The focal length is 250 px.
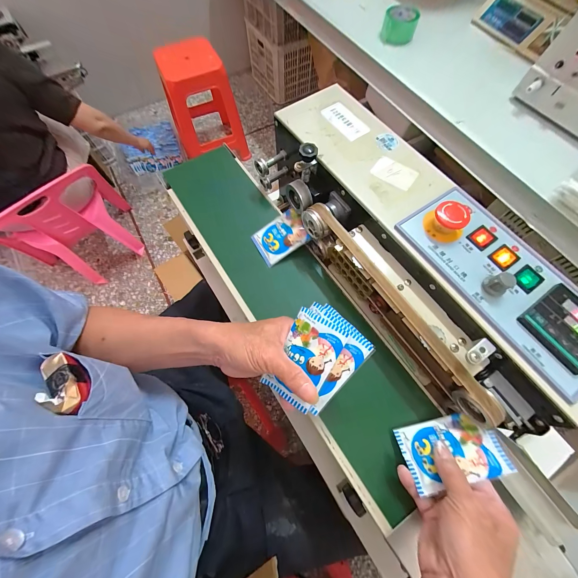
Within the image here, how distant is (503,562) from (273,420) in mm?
983

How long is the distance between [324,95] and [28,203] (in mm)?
932

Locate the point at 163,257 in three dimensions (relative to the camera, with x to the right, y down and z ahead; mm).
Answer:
(-701, -176, 1418)

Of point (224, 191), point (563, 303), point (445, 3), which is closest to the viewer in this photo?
point (563, 303)

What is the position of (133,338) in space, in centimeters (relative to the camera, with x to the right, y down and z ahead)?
(-19.0, 6.0, 31.0)

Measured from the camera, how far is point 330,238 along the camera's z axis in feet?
1.38

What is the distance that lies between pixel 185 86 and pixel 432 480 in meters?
1.74

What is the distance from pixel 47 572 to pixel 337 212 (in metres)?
0.43

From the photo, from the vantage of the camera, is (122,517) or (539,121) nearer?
(122,517)

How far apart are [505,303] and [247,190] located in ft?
1.93

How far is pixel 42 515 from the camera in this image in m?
0.15

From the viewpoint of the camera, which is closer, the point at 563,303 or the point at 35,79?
the point at 563,303

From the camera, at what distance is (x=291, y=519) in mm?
452

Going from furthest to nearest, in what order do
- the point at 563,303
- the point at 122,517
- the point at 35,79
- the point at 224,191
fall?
the point at 35,79
the point at 224,191
the point at 563,303
the point at 122,517

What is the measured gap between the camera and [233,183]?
66.0cm

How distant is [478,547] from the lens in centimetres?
20.9

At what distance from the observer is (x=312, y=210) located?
15.05 inches

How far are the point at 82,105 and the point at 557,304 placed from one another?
150.6 cm

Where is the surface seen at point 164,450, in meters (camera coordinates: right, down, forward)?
(-0.136, 0.176, 0.278)

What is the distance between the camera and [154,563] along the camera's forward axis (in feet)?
0.69

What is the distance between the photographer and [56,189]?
0.81 m

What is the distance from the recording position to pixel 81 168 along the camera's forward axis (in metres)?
0.91

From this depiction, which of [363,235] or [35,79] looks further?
[35,79]
